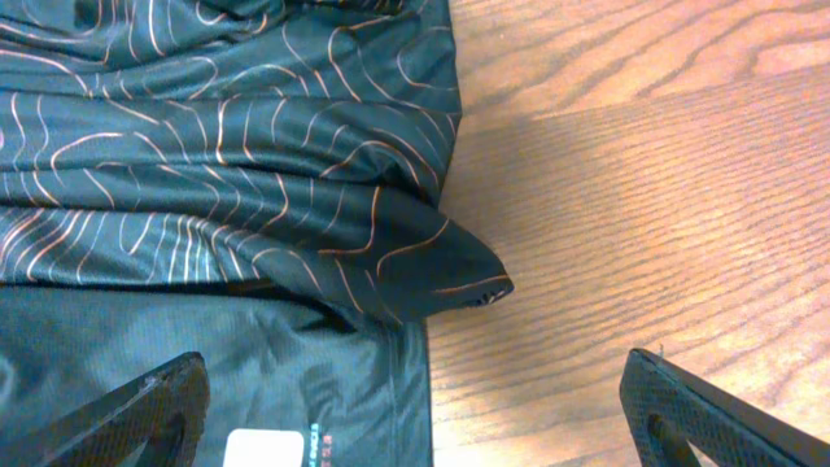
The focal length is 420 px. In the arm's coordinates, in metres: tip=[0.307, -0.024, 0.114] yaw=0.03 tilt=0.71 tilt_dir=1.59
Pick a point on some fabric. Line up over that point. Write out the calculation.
Fabric: pixel (228, 129)
Where the gripper would land: (408, 368)
Error right in the image ≈ -0.101 m
Error up in the image ≈ 0.125 m
Image right, in the arm's axes = (cos(yaw), sin(yaw)) = (cos(0.03), sin(0.03)) = (1.000, 0.030)
Image up, in the arm's axes = (-sin(yaw), cos(yaw)) = (-0.030, 1.000)
Move = error right × image right + error up × image up = -0.101 × (1.000, 0.030) + 0.125 × (-0.030, 1.000) = (-0.105, 0.122) m
New position = tip + move = (0.307, -0.024) + (-0.105, 0.122) = (0.202, 0.098) m
Length of the move = √((-0.105)² + 0.122²) = 0.161 m
Lined up already (within 0.02 m)? 0.161 ≥ 0.02, so no
